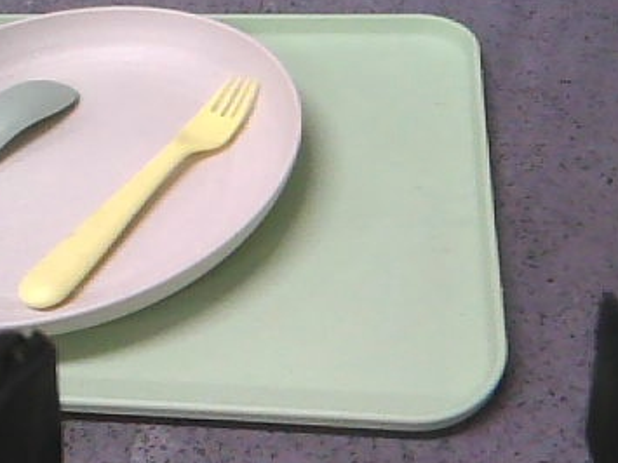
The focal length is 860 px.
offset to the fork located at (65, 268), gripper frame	left by 10 cm, down by 10 cm, forward by 22 cm
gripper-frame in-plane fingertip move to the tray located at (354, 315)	right by 2 cm, down by 11 cm
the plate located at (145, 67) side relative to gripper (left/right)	left
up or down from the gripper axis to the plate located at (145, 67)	down
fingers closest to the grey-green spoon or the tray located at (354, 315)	the tray
